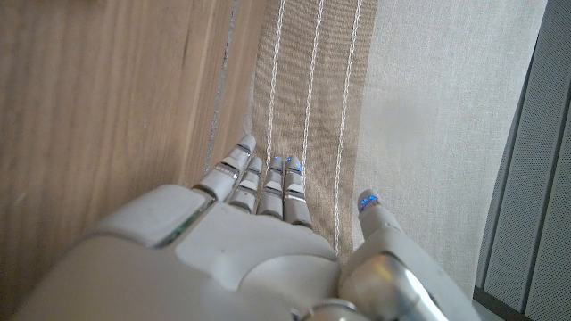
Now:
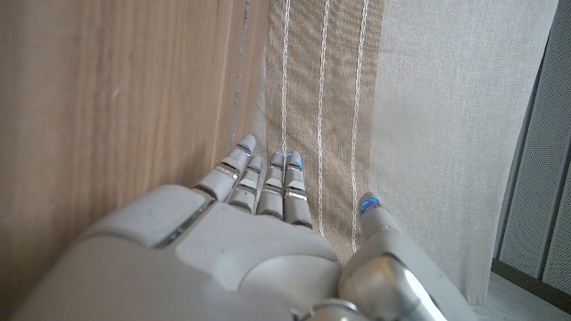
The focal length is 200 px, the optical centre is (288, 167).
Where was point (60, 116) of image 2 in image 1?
out of view
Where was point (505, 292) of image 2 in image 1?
out of view
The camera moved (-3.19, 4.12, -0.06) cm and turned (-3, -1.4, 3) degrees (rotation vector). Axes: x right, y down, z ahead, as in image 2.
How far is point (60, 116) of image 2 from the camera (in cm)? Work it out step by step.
Match in image 1: out of view, so can't triangulate
Estimated depth ≈ 6.4 cm
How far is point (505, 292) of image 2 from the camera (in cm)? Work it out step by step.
Match in image 1: out of view, so can't triangulate
Estimated depth ≈ 98.7 cm
